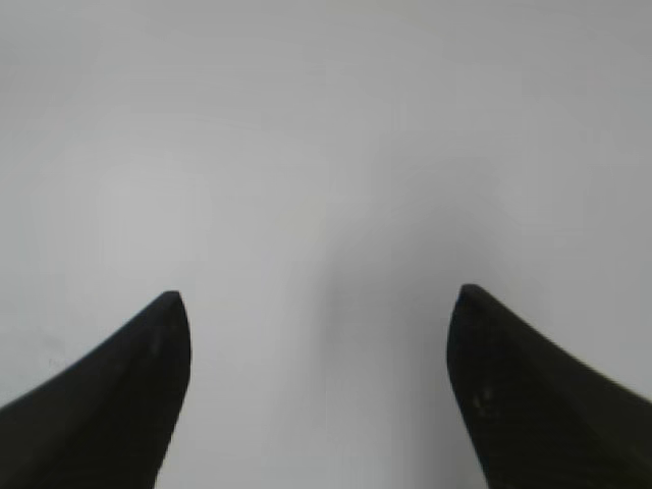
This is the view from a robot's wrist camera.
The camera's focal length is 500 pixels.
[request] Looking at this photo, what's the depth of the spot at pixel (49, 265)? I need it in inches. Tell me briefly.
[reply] 11.5 in from the camera.
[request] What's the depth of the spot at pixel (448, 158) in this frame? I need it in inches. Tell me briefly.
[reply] Depth: 12.4 in.
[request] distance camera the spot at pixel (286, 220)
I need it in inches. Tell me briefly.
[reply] 12.0 in, roughly.
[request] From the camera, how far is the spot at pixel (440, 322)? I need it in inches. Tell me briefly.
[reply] About 12.6 in from the camera.
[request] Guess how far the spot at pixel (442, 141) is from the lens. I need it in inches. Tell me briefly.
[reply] About 12.4 in from the camera.
